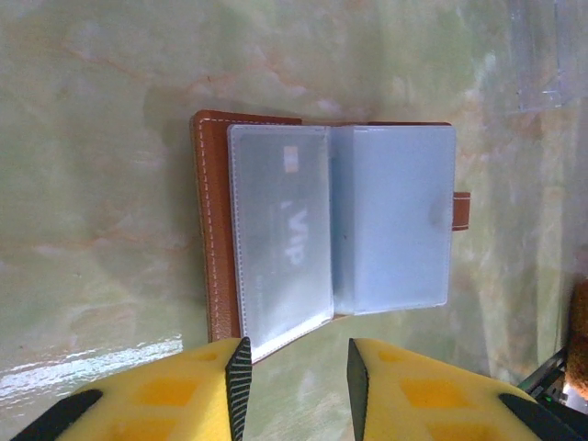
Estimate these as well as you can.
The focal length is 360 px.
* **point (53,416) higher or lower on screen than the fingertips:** lower
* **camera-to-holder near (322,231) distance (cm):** 16.8
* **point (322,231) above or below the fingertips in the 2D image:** above
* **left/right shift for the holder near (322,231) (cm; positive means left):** -1.0
